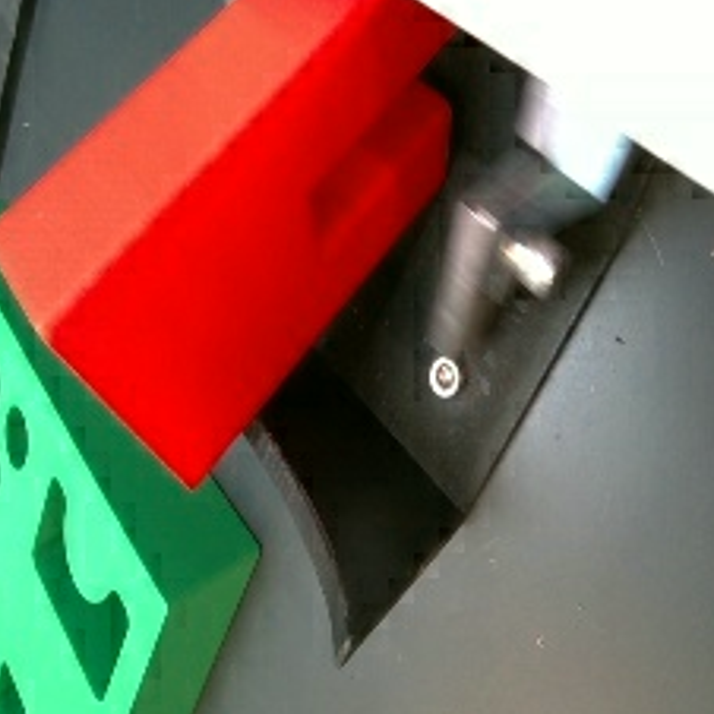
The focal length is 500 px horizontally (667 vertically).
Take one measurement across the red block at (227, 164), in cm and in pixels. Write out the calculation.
Actual size: about 6.3 cm
Edge pixels: (146, 83), (352, 288)
Size in pixels = sqrt((352 - 146)^2 + (288 - 83)^2) = 291 px
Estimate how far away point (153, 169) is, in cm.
8.3
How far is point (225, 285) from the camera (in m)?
0.098
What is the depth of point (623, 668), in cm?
13.6
